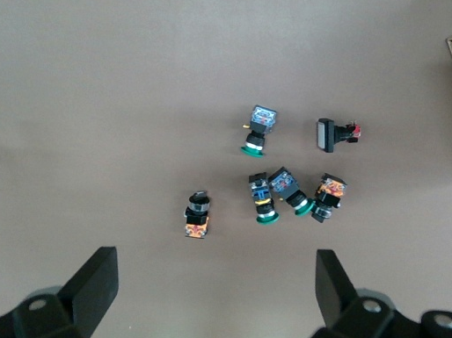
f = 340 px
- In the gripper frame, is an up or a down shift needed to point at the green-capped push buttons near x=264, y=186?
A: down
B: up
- A
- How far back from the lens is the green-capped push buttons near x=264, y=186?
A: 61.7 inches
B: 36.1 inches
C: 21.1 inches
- C
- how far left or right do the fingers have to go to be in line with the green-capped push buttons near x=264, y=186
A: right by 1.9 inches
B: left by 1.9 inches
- A
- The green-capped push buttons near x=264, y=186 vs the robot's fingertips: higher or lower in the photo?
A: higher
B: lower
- A
